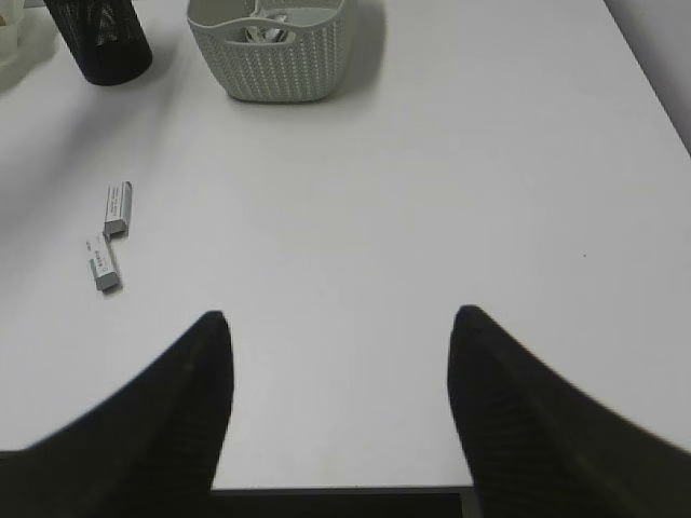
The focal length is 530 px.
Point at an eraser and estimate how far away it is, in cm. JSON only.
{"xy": [119, 205], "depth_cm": 44.9}
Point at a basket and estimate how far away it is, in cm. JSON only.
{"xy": [300, 69], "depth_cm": 48.9}
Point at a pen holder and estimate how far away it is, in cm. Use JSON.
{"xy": [102, 31], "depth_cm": 54.2}
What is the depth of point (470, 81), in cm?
52.7
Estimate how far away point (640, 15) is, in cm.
55.9
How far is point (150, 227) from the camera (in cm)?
44.3
